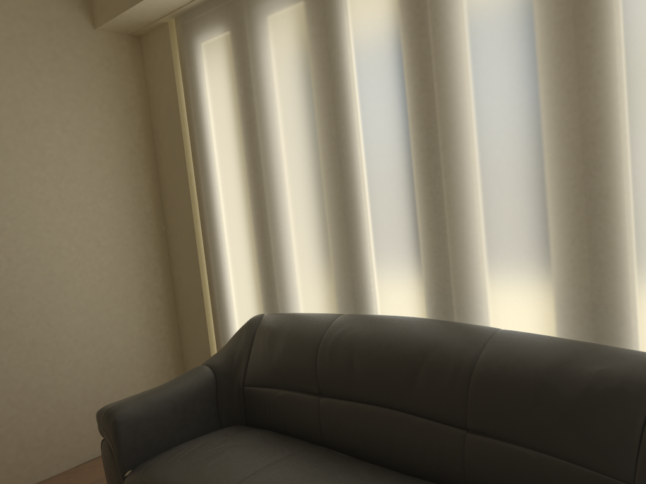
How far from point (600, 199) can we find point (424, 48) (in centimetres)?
90

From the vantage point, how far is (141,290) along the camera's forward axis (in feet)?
12.0

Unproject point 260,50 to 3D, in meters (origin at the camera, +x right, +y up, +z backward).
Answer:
(-0.32, 0.99, -2.89)

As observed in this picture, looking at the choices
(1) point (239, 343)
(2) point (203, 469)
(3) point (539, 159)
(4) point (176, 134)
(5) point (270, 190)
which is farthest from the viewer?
(4) point (176, 134)

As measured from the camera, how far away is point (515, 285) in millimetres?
2131

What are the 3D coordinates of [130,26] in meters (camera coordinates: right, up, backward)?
(-1.19, 1.33, -3.46)

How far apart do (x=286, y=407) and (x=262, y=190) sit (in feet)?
3.86

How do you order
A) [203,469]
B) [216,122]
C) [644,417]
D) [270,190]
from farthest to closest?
[216,122], [270,190], [203,469], [644,417]

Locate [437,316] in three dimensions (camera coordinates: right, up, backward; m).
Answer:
(0.49, -0.32, -2.39)

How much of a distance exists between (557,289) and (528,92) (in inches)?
28.2

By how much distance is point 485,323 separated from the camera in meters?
2.24

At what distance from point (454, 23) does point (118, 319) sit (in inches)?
104

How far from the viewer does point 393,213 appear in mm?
2467

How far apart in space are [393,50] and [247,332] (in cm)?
150

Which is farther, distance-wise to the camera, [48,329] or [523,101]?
[48,329]

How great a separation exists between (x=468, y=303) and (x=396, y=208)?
0.51 m

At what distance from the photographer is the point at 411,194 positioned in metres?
2.39

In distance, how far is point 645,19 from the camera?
1.73 meters

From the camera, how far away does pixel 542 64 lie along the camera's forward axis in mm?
1951

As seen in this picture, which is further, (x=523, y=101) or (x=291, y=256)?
(x=291, y=256)

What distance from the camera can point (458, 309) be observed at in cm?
231

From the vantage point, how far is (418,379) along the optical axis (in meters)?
1.99

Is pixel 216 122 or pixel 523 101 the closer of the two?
pixel 523 101
